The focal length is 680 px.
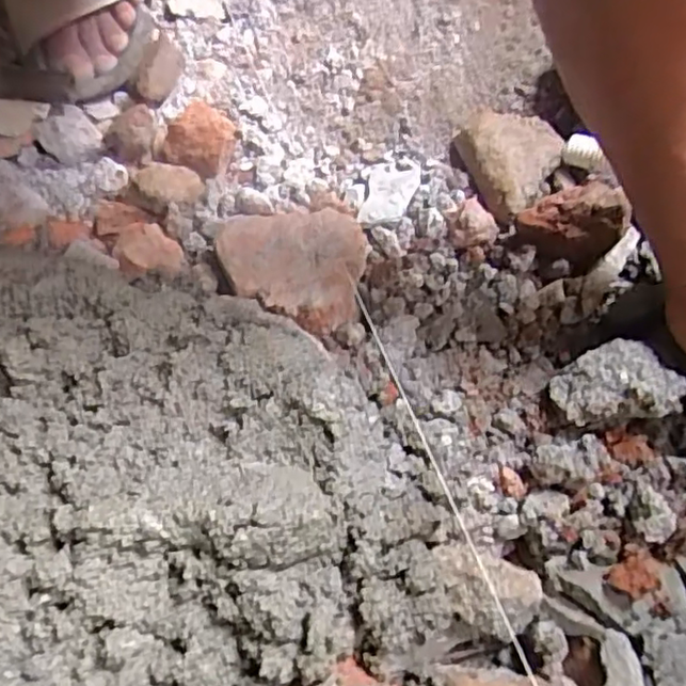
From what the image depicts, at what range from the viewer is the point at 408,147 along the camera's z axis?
508 mm

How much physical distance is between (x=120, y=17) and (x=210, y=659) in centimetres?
47.5

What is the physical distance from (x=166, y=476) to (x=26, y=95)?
0.310m

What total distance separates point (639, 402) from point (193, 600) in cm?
25.3

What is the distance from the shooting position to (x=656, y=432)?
39.7cm

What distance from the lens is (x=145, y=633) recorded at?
29.8 centimetres

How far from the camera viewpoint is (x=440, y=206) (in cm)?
47.3

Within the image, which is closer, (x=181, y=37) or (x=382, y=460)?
(x=382, y=460)

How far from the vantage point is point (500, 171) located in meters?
0.471

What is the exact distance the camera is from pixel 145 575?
30.8 cm

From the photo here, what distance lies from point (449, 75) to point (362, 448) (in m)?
0.337

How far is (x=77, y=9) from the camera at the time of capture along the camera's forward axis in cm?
52.3

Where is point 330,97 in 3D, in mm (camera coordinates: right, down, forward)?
(-11, -189, 533)

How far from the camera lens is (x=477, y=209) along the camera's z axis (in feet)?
1.512

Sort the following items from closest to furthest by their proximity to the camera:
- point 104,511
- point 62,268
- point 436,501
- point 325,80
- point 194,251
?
point 104,511, point 436,501, point 62,268, point 194,251, point 325,80

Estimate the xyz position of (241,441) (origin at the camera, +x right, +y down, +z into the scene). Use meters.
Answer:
(-0.053, 0.051, 0.351)

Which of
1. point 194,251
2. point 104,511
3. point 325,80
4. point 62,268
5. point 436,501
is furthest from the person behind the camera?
point 325,80

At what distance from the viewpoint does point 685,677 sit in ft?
1.045

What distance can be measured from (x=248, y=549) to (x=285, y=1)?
473mm

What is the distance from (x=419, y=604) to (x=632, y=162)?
0.232 meters

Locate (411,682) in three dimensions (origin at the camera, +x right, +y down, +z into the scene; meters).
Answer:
(0.032, 0.159, 0.319)

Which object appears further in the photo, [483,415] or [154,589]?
[483,415]
